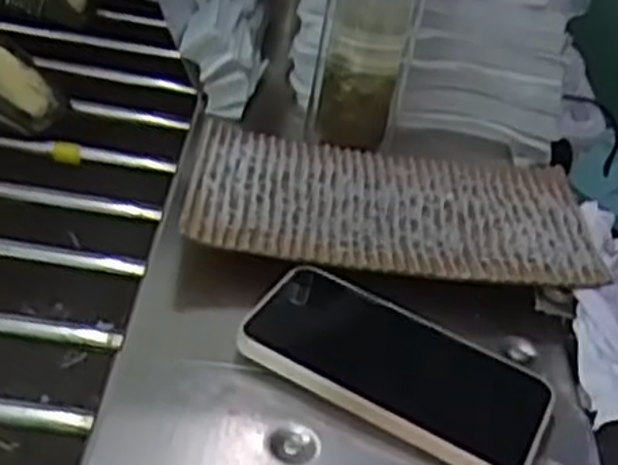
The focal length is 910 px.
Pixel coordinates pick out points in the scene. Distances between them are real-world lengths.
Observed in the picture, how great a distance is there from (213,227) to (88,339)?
0.098m

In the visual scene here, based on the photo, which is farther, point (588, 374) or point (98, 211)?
point (98, 211)

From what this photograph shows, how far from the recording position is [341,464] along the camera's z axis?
17.20 inches

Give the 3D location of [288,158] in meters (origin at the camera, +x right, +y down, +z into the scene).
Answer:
(-0.013, -0.049, 0.603)

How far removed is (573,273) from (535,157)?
0.192 m

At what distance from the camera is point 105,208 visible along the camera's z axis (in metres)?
0.632

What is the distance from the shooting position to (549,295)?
532 mm

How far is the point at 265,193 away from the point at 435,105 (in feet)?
0.636

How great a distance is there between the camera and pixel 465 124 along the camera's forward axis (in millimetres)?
698

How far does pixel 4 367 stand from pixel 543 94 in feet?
1.505

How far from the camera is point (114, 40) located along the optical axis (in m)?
0.814

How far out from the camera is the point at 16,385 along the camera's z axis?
705mm

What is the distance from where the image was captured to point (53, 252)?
585 millimetres

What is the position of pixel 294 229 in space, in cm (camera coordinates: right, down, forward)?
(-0.9, -0.2, 53.4)

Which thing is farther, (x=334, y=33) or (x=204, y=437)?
(x=334, y=33)

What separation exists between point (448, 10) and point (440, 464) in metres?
0.363

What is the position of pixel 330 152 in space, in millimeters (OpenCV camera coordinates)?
(15, -54, 616)

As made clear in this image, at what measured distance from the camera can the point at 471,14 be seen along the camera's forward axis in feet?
2.234

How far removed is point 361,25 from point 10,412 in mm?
352

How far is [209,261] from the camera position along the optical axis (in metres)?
0.516

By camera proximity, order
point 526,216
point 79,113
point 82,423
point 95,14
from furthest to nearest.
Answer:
point 95,14 → point 79,113 → point 526,216 → point 82,423

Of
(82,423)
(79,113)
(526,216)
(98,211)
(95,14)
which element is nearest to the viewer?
(82,423)

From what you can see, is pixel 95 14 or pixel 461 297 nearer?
pixel 461 297
